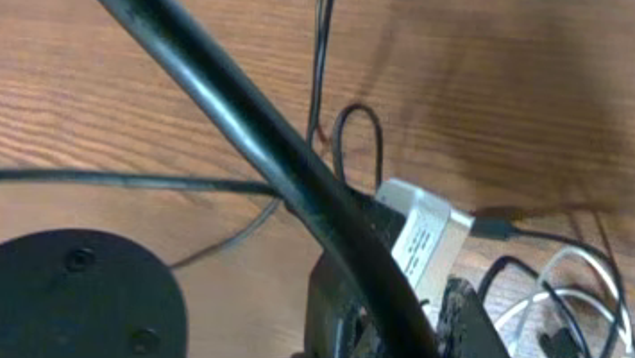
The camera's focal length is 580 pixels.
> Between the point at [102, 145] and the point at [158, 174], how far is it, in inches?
2.8
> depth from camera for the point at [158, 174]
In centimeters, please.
53.0
